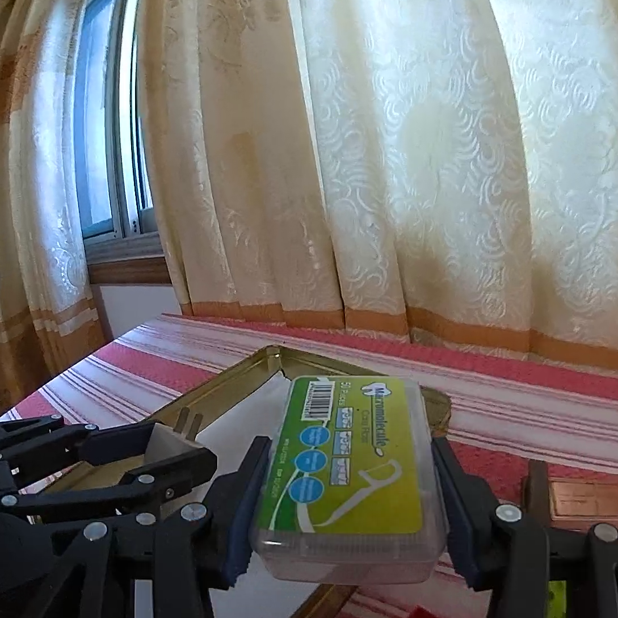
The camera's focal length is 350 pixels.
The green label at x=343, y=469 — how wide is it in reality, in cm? I'd put it at 4.2 cm.
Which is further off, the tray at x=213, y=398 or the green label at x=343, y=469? The tray, I'd say.
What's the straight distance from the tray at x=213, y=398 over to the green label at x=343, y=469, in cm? Best guess: 24.2 cm.
